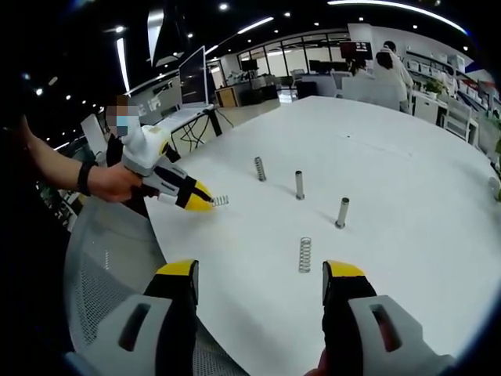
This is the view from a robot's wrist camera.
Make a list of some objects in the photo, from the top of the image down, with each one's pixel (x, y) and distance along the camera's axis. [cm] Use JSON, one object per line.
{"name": "computer monitor", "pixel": [249, 65], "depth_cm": 391.1}
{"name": "computer monitor", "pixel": [315, 66], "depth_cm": 387.5}
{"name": "computer monitor", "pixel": [335, 66], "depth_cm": 359.0}
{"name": "computer monitor", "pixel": [192, 71], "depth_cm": 50.3}
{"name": "white chair", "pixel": [297, 74], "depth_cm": 441.2}
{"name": "white chair", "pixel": [375, 92], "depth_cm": 77.3}
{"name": "metal pin", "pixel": [258, 163], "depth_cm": 34.5}
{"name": "metal pin", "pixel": [300, 193], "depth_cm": 30.3}
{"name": "metal pin", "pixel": [340, 223], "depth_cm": 23.8}

